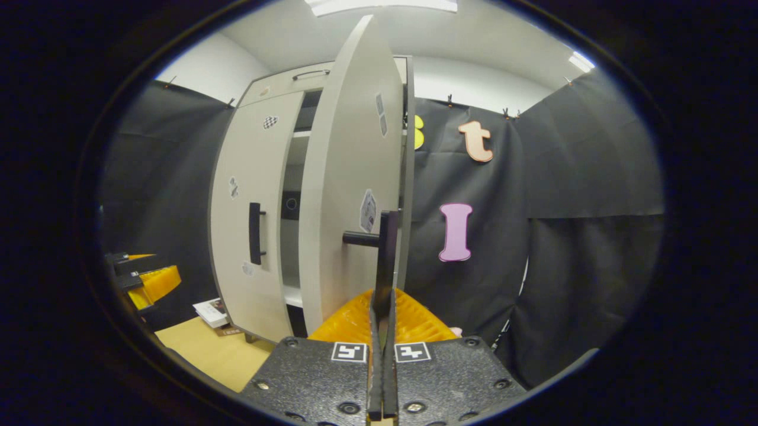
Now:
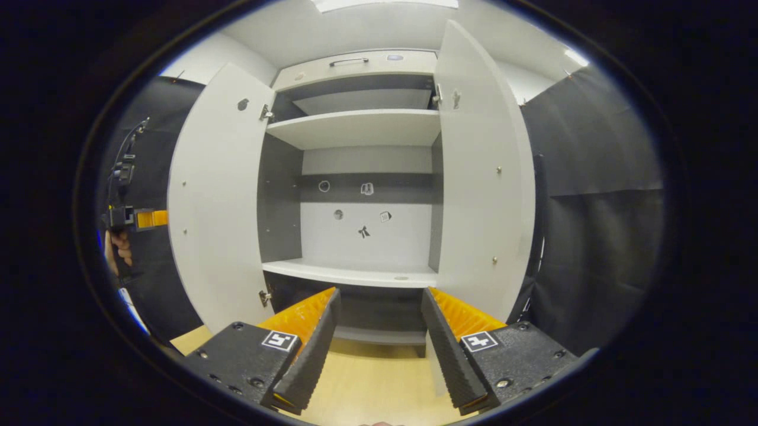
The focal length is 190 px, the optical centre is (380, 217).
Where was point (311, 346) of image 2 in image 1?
on the gripper
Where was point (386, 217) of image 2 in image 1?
hidden
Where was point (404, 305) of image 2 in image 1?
hidden
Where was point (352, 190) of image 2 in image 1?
hidden
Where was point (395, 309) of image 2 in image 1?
hidden
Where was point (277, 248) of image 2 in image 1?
hidden
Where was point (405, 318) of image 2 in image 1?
hidden
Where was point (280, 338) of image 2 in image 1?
on the gripper
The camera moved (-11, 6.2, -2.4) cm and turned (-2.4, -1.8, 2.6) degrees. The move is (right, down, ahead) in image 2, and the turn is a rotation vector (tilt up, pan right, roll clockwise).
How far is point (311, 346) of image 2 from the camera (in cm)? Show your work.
Same point in image 1: it moves with the camera, so can't triangulate
Depth ≈ 7.0 cm
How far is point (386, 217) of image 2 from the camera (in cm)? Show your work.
Same point in image 1: hidden, so can't triangulate
Depth ≈ 68.1 cm
